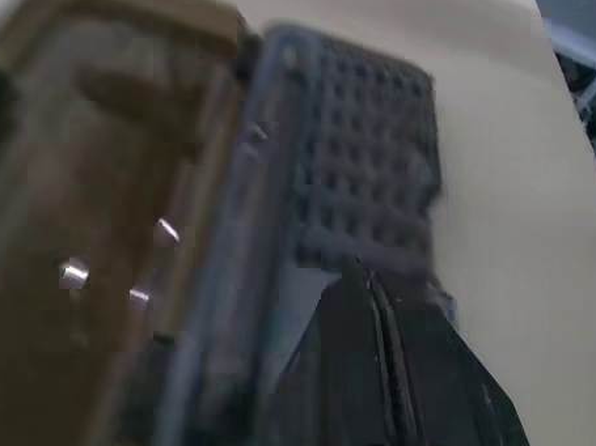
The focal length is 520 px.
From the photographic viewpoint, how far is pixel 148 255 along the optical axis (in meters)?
0.156

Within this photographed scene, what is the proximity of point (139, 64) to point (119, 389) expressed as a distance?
0.421ft

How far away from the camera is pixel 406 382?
62 millimetres

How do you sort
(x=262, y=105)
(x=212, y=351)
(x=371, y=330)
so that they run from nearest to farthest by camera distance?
(x=371, y=330)
(x=212, y=351)
(x=262, y=105)

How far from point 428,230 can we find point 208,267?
7.7 centimetres

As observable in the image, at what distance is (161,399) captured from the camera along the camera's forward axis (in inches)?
5.06

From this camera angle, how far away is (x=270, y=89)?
7.88 inches

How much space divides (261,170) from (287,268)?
0.122ft

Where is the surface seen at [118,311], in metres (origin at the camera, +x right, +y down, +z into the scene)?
(-0.049, 0.025, 0.143)

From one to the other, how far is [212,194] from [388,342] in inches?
4.38

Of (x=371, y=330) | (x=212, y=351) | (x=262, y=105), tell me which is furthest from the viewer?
(x=262, y=105)

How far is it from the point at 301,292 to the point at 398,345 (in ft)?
0.283

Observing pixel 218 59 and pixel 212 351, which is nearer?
pixel 212 351

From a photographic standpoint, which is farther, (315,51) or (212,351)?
(315,51)

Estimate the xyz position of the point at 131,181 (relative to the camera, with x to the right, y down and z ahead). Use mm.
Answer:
(-54, -14, 171)

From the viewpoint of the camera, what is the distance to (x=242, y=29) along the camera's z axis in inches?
9.16

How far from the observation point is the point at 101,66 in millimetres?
199

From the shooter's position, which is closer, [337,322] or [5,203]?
[337,322]

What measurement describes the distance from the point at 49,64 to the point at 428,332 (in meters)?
0.179

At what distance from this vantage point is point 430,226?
180 millimetres

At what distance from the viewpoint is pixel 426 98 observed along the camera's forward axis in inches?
8.87

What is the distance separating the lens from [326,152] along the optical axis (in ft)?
0.617

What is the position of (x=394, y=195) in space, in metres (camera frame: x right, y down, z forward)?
(0.034, -0.010, 0.183)
